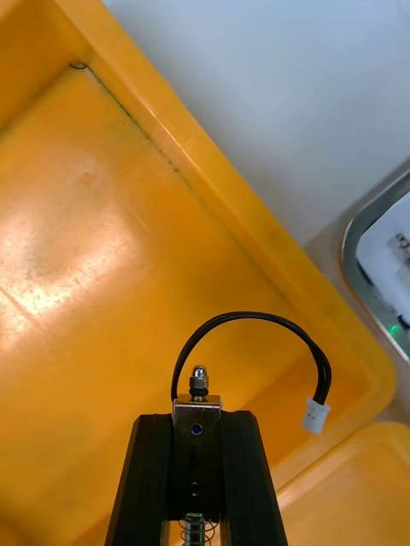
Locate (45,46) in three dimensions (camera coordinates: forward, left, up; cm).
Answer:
(19.0, 8.7, 12.5)

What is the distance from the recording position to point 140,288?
0.817ft

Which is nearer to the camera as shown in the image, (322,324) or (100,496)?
(322,324)

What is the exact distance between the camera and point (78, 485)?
275mm

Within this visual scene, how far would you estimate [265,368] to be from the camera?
266 mm

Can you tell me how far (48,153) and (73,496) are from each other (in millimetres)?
273

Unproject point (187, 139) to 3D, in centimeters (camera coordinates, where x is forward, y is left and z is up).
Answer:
(16.8, 0.5, 6.3)

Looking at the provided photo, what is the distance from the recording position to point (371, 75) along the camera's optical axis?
23.2 centimetres

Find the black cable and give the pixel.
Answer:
(248, 316)

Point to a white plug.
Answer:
[316, 415]

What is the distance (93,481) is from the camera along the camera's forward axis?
0.275 meters

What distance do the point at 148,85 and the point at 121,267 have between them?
0.413ft

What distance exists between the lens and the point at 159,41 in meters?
0.221

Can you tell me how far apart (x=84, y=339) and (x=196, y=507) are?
0.188 meters

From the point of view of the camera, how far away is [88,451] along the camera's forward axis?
27.0 centimetres

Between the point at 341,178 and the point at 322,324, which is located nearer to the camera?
the point at 322,324

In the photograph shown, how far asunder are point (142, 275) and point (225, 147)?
0.361ft

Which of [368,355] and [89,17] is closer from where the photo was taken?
[89,17]

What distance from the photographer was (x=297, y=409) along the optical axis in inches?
9.11
